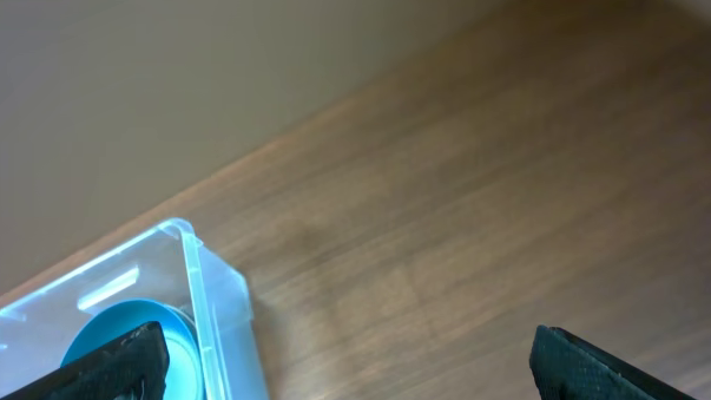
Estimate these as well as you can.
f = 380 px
Query: Pixel column 173, row 177 vs pixel column 183, row 388, which is nearer the lens?
Result: pixel column 183, row 388
Query: How far is pixel column 183, row 388 located from pixel column 318, row 137? (in m) Number only.
Result: 0.365
Query: how far between pixel column 37, row 76 and pixel column 468, row 132
(in m) Number only.
Result: 0.499
Query: Which is the more distant of pixel column 37, row 76 and pixel column 7, row 201?
Result: pixel column 7, row 201
Query: Pixel column 468, row 132 vs pixel column 689, row 332, which is nearer the lens?
Result: pixel column 689, row 332
Query: How far away from the viewer does pixel column 318, row 137 sit? (in m) Number only.
Result: 0.573
